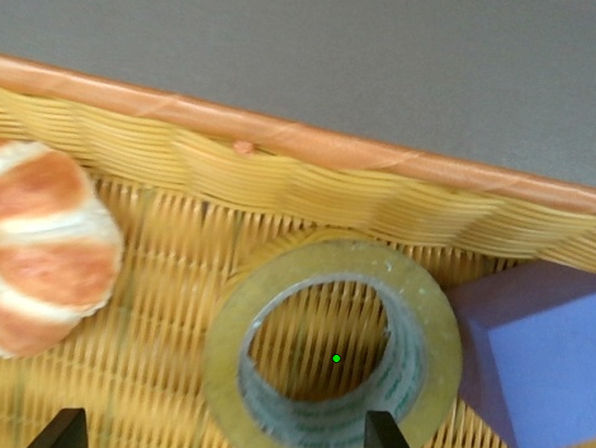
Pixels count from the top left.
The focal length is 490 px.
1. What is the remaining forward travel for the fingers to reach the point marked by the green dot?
0.100 metres
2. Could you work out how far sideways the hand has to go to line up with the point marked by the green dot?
right 0.053 metres
